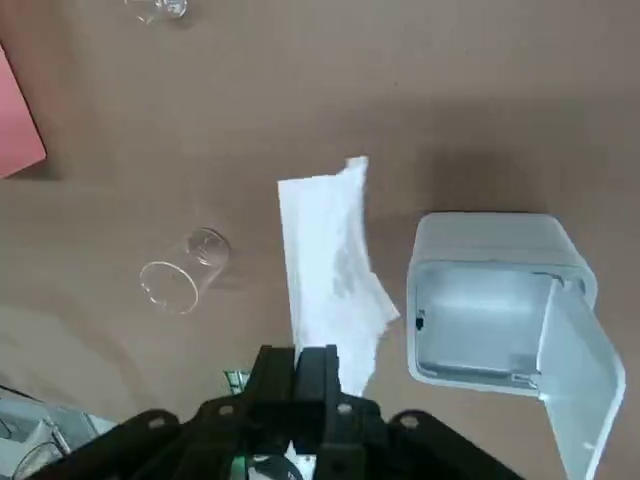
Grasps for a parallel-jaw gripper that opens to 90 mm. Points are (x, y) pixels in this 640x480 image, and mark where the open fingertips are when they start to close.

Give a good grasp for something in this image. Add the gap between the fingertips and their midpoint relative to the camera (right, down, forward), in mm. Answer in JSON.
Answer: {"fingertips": [[157, 248], [208, 296]], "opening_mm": 90, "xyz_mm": [-182, 38, 503]}

